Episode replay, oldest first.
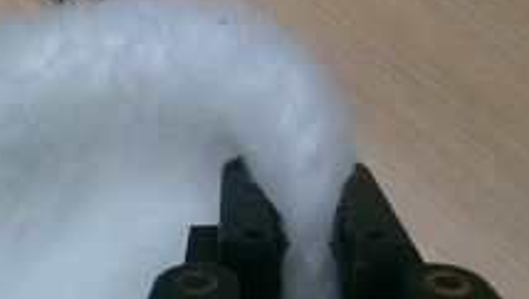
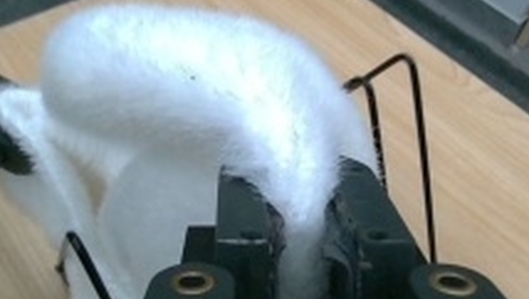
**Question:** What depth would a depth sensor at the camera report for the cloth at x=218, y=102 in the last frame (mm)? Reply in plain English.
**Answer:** It's 113 mm away.

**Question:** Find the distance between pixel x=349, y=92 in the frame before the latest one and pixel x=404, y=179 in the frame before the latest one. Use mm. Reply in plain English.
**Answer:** The distance is about 28 mm.

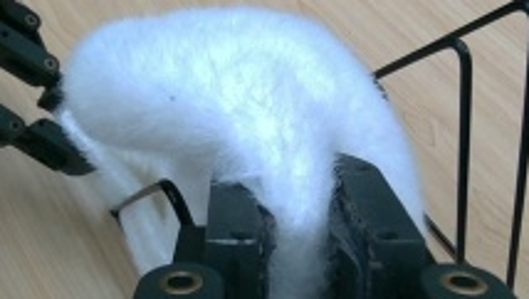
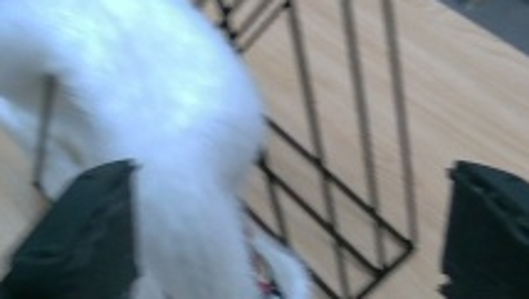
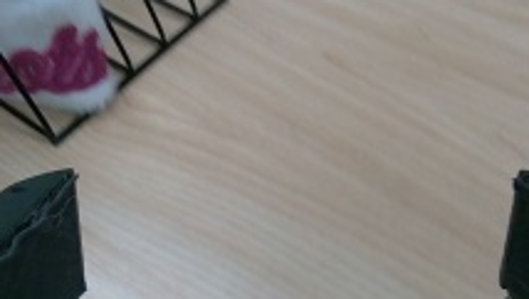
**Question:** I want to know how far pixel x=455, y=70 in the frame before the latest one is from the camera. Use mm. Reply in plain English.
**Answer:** It's roughly 454 mm from the lens.

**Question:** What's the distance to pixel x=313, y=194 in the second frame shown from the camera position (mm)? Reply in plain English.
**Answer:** 95 mm from the camera.

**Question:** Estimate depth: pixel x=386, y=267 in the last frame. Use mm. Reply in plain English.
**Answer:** I'd estimate 261 mm.

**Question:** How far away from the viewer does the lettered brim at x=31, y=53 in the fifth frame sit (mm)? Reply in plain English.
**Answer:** 265 mm.

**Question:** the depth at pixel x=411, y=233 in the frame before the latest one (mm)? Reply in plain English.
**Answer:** Pixel x=411, y=233 in the frame before the latest one sits about 340 mm away.

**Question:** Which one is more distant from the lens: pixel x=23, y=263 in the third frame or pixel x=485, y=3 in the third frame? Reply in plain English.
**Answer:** I think pixel x=485, y=3 in the third frame.

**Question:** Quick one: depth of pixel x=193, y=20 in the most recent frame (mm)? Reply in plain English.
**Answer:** Close to 354 mm.

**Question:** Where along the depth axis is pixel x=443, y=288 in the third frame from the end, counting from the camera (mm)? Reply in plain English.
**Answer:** 68 mm from the camera.

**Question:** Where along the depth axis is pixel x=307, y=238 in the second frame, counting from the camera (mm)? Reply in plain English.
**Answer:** 91 mm, roughly.

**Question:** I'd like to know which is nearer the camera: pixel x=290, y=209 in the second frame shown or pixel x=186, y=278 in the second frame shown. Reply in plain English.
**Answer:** Pixel x=186, y=278 in the second frame shown is nearer.

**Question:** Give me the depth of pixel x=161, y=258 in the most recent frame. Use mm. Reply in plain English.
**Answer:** That's 254 mm.

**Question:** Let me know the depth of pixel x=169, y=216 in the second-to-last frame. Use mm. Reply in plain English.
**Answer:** Somewhere near 179 mm.

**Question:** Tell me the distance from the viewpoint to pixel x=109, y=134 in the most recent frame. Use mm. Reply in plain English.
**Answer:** Depth: 296 mm.

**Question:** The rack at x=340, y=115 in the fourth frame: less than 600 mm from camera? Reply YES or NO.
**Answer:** YES

